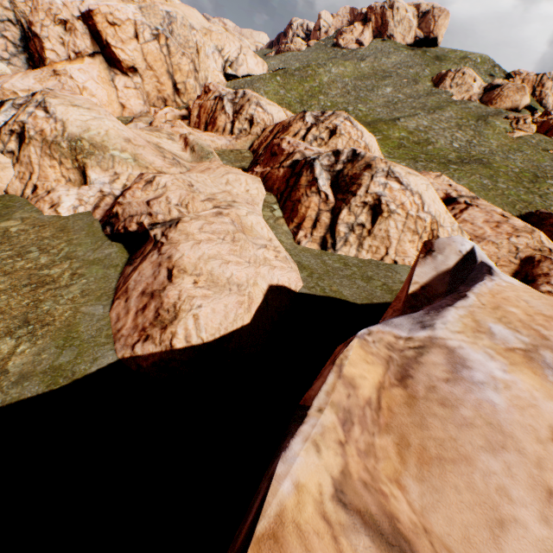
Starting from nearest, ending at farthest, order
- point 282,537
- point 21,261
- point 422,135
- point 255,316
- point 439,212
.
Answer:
point 282,537, point 255,316, point 21,261, point 439,212, point 422,135

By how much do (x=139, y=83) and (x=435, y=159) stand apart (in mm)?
51306

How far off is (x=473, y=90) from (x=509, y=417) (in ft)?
300

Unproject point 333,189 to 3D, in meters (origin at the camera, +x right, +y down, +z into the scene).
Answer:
(4.31, -6.62, 21.08)

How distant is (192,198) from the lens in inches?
654

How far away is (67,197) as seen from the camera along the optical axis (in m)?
19.2

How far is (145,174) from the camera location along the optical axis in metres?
17.5

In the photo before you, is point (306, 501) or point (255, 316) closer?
point (306, 501)

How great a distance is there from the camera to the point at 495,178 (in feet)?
118

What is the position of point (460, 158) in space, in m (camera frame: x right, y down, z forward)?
(28.84, -18.44, 43.22)

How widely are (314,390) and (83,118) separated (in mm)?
26638

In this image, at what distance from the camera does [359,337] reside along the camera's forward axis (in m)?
4.54

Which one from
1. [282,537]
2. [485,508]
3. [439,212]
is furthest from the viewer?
[439,212]

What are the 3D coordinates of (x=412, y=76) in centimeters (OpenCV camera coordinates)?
(3784, -5561, 7688)

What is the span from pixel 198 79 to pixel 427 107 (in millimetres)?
50604

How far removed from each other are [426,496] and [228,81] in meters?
86.0

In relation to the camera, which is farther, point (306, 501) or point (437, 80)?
point (437, 80)

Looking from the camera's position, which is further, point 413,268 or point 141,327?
point 141,327

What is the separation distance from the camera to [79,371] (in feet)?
33.0

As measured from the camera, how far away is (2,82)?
39.4 metres

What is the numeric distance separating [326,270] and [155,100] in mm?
54697

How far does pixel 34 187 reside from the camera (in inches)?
788

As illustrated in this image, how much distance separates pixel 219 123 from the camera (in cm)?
4212
